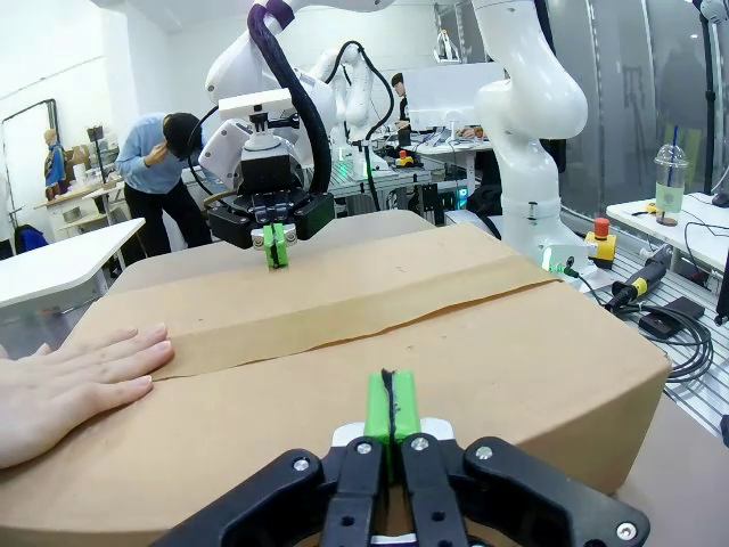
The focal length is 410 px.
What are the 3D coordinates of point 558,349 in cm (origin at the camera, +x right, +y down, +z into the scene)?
(10.1, 3.7, 19.3)

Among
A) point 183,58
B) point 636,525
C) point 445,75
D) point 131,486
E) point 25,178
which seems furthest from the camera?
point 25,178

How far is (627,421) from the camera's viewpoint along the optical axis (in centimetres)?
16.5

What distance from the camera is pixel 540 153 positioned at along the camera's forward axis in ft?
2.21

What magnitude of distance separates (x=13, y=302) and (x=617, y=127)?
3.74 meters

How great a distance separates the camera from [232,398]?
189mm

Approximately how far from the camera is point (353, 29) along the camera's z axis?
3.96 metres

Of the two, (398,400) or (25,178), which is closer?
(398,400)

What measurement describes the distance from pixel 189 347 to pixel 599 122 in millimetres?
3674

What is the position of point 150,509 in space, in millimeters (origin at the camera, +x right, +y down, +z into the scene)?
(-81, 89, 126)

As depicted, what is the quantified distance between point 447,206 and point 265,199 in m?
2.54

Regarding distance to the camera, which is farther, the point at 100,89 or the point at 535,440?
the point at 100,89

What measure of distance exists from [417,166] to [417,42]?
2789mm

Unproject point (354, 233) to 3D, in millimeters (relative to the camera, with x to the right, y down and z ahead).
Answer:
(-11, -80, 740)

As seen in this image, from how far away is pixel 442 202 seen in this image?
272.0 centimetres

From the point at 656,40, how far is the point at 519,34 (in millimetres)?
2551

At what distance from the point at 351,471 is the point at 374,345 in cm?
11.9

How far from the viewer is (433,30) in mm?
4205

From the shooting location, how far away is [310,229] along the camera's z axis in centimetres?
37.6

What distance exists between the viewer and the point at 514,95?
615 millimetres

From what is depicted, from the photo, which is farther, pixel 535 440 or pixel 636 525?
pixel 535 440

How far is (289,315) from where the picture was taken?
26.1 cm

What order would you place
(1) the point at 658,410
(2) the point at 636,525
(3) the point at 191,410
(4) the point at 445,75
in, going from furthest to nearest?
(4) the point at 445,75, (1) the point at 658,410, (3) the point at 191,410, (2) the point at 636,525
